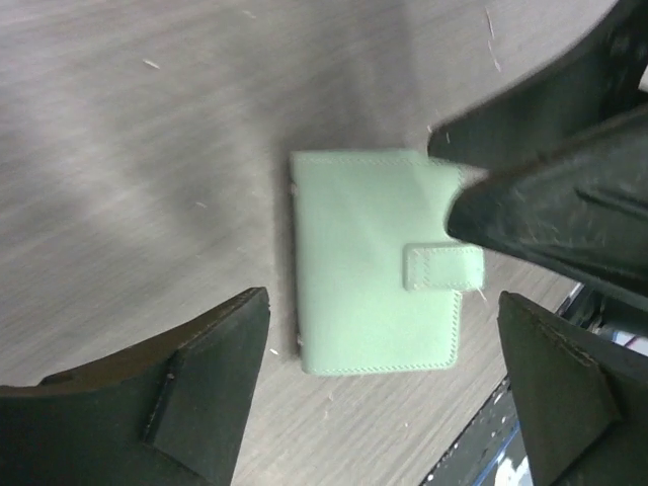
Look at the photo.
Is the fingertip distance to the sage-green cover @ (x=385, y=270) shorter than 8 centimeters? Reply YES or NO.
YES

